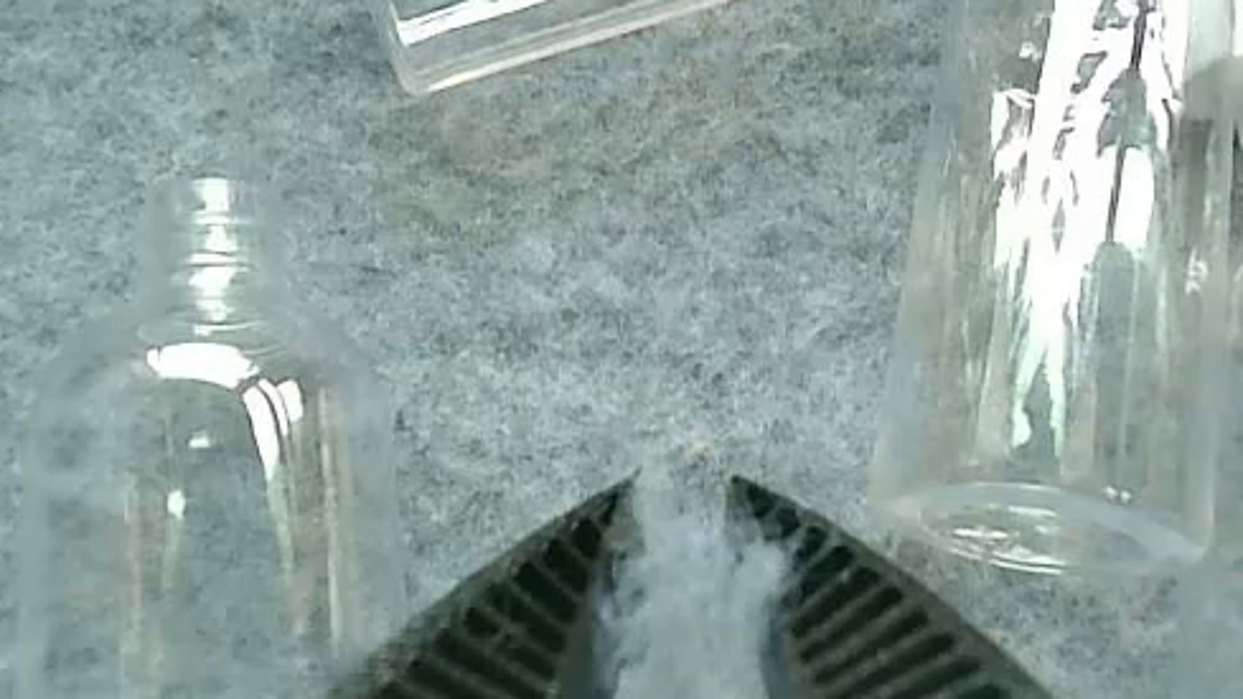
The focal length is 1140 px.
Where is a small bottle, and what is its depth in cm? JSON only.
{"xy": [209, 552], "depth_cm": 16.1}
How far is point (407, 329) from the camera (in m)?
0.174
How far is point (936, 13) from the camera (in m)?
0.200
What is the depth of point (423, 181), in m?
0.183
